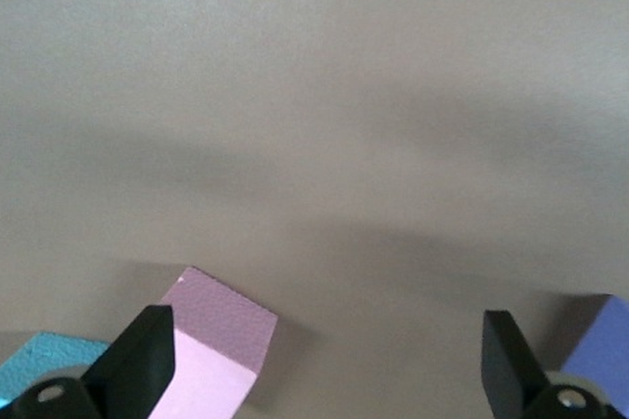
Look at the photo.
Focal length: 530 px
**Question:** Setting something down next to the light blue block at (49, 353) but not between the light blue block at (49, 353) and the pink block at (224, 332), which side of the light blue block at (49, 353) should it go, right or left?
(A) right
(B) left
**Answer:** B

**Question:** Sweeping your eyes across the image from right to left, which do you reach first, the pink block at (224, 332) or the light blue block at (49, 353)?
(A) the light blue block
(B) the pink block
**Answer:** B

